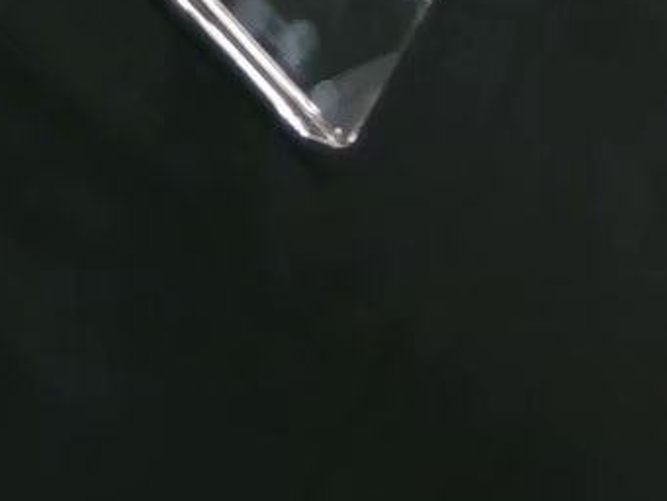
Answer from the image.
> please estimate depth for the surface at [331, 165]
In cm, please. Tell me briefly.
The surface at [331, 165] has a depth from the camera of 44.4 cm.
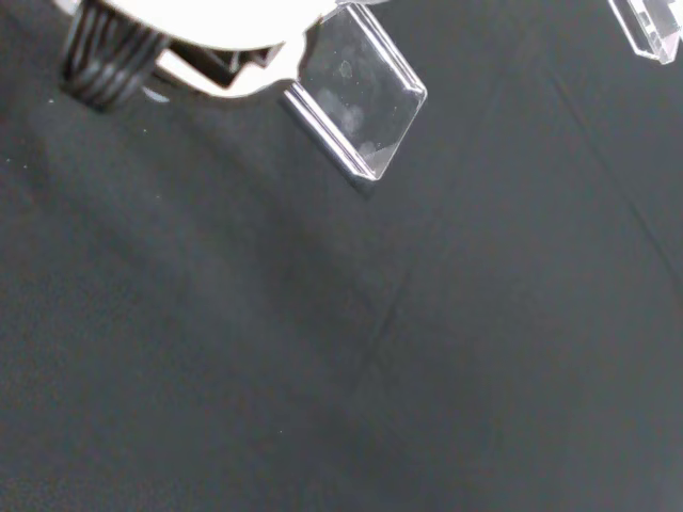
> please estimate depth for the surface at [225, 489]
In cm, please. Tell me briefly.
The surface at [225, 489] has a depth from the camera of 31.9 cm.
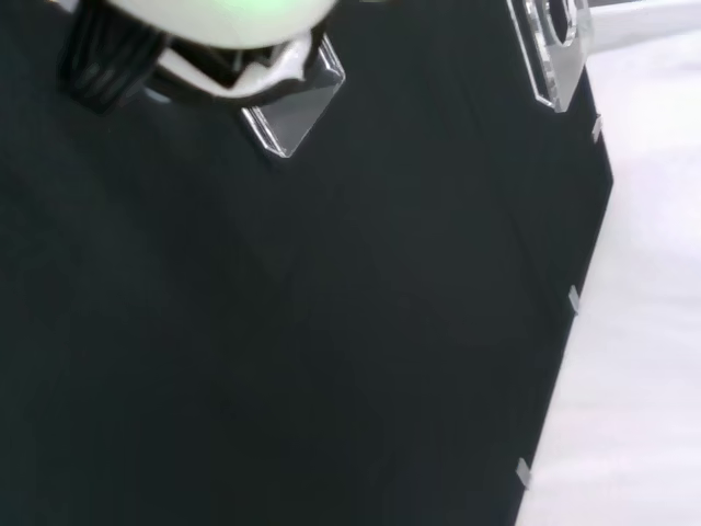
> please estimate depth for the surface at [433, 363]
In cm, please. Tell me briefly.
The surface at [433, 363] has a depth from the camera of 61.4 cm.
